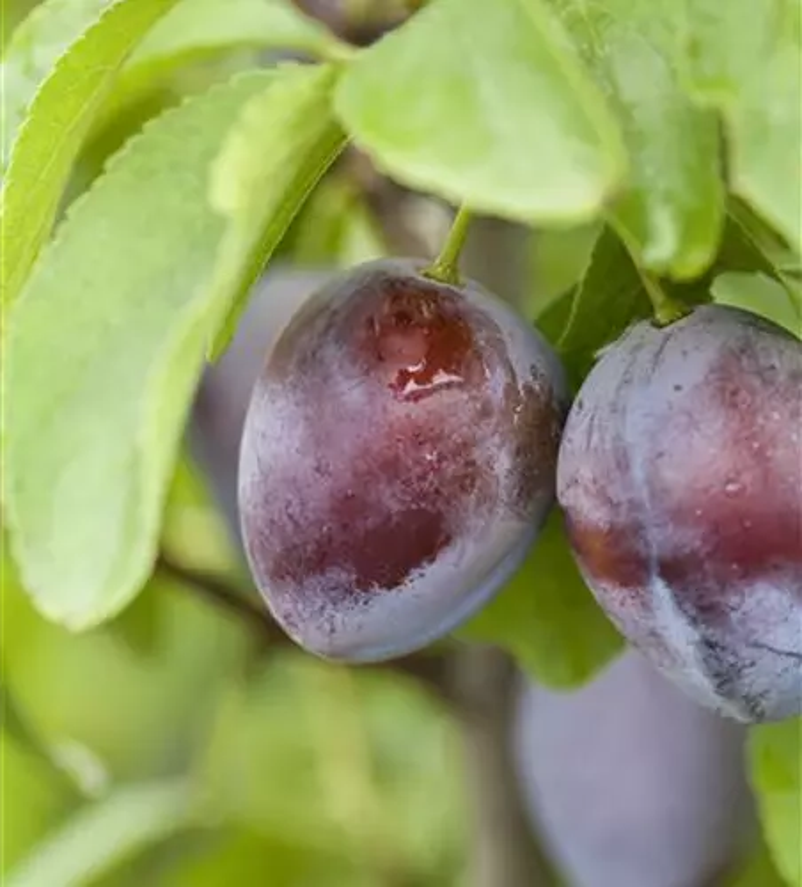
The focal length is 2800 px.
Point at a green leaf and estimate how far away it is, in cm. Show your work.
Position in the image: (141, 329)
Edge pixels: (29, 589), (258, 73)
Size in the image = sqrt((258 - 29)^2 + (589 - 73)^2) = 565 px
Actual size: about 6.1 cm
Distance = focal length * actual size / size in the image = 2800 * 6.1 / 565 = 30.2 cm
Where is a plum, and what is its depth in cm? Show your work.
Position in the image: (396, 458)
Edge pixels: (332, 657), (449, 288)
Size in the image = sqrt((449 - 332)^2 + (657 - 288)^2) = 387 px
Actual size: about 4.4 cm
Distance = focal length * actual size / size in the image = 2800 * 4.4 / 387 = 31.8 cm
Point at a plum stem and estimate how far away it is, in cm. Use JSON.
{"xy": [451, 251], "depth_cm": 33.0}
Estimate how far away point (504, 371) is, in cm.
31.8
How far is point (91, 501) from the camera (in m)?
0.299
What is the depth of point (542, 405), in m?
0.323
